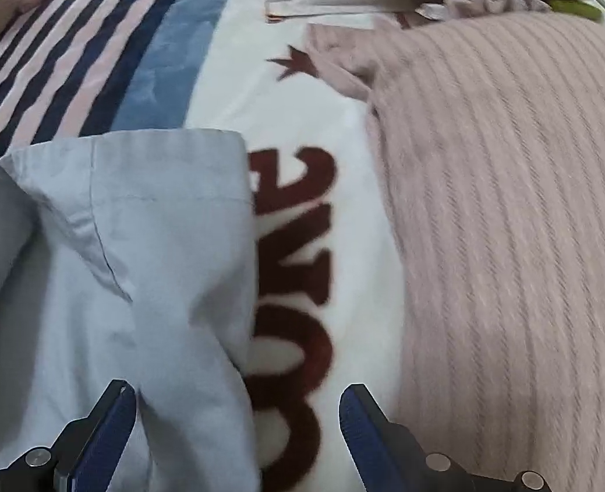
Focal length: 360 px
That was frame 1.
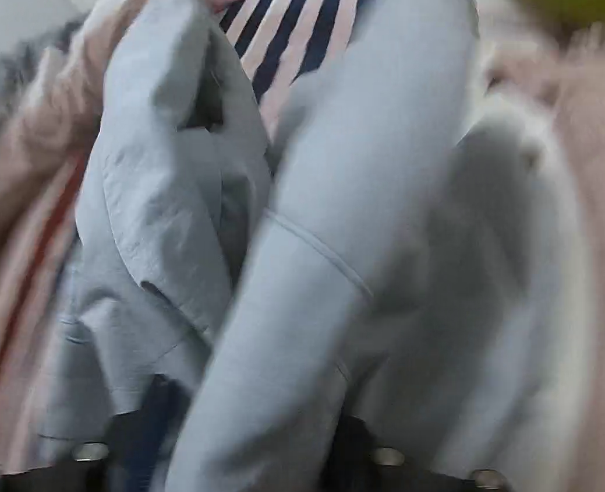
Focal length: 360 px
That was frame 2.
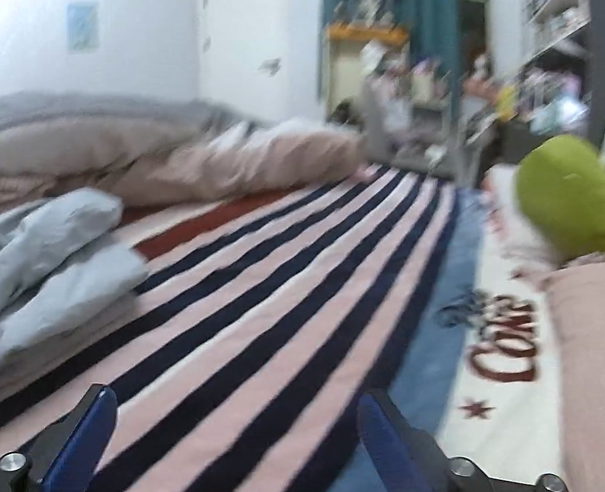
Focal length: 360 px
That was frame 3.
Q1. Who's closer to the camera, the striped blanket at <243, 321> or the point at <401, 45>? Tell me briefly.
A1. The striped blanket at <243, 321> is the nearer one.

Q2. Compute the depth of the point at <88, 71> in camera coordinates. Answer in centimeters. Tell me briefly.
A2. Somewhere near 215.6 cm.

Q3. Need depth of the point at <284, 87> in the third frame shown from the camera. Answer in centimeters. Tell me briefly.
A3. Somewhere near 300.7 cm.

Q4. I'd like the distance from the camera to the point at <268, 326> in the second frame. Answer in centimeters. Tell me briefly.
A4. About 6.6 cm from the camera.

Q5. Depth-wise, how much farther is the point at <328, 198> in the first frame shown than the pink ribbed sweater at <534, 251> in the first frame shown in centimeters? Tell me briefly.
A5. Something like 9.2 cm.

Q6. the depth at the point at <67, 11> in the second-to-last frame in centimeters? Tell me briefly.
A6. I'd say 209.2 cm.

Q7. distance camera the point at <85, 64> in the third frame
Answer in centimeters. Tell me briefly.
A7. 210.7 cm.

